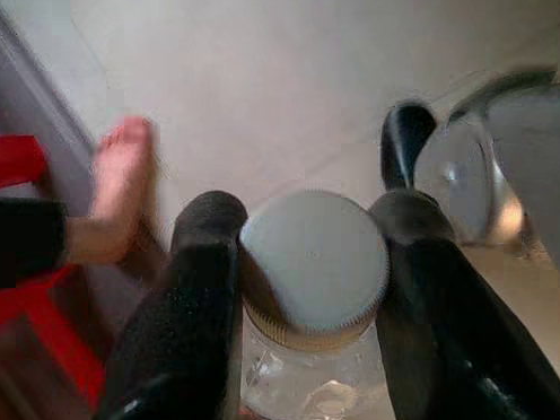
### Please report the distance between the lens and the pale tiled floor at (280, 52). Answer in a sentence.
The pale tiled floor at (280, 52) has a depth from the camera of 61.3 cm.

### Now find how far the grey ribbed screw cap at (309, 267) is from the pale tiled floor at (280, 52). Answer in a sentence.
The straight-line distance between the pale tiled floor at (280, 52) and the grey ribbed screw cap at (309, 267) is 57.9 cm.

### Judging from the image, how far is the spot at (269, 237) from the spot at (242, 111)? Answer in a sentence.
distance from the spot at (269, 237) to the spot at (242, 111) is roughly 58.6 cm

